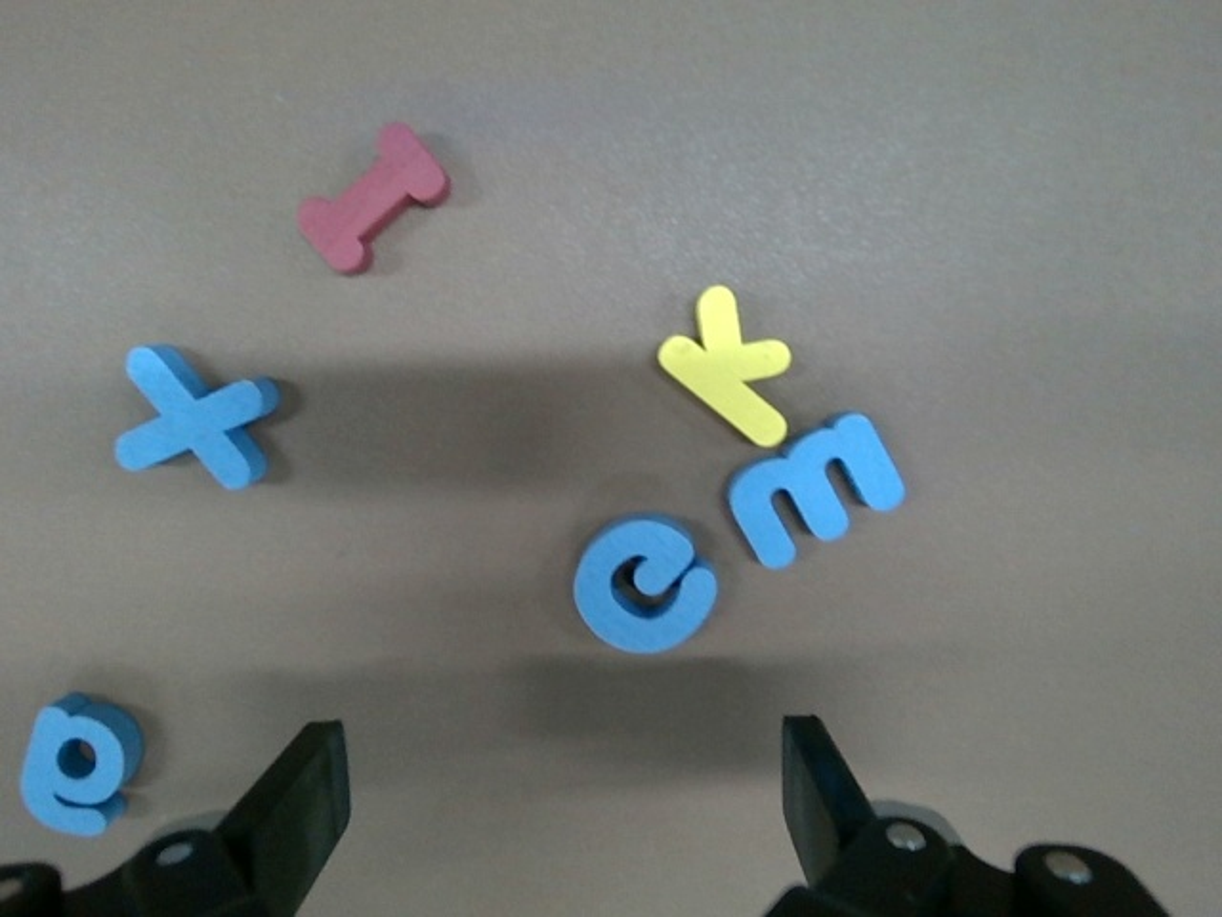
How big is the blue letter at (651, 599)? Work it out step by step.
True size ≈ 3.3 cm
Edges: (603, 529), (681, 643)
Size in pixels = sqrt((681 - 603)^2 + (643 - 529)^2) = 138 px
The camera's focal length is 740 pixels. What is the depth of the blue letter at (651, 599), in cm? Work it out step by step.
Distance from the camera = focal length * true size / size in pixels = 740 * 3.3 / 138 = 17.7 cm
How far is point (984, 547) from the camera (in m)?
0.174
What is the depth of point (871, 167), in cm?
15.9
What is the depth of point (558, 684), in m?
0.183
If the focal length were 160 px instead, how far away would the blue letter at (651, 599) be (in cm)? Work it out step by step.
Distance from the camera = focal length * true size / size in pixels = 160 * 3.3 / 138 = 3.8 cm
